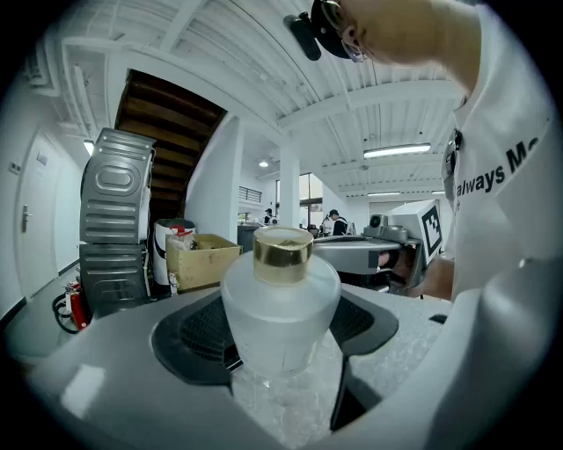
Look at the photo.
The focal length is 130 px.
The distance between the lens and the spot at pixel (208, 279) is 35.4 inches.
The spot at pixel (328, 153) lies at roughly 99.7 inches from the camera.
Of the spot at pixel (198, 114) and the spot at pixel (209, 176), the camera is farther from the spot at pixel (209, 176).
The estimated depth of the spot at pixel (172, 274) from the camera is 26.0 inches.
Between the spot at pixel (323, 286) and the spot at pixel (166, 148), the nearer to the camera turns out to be the spot at pixel (323, 286).
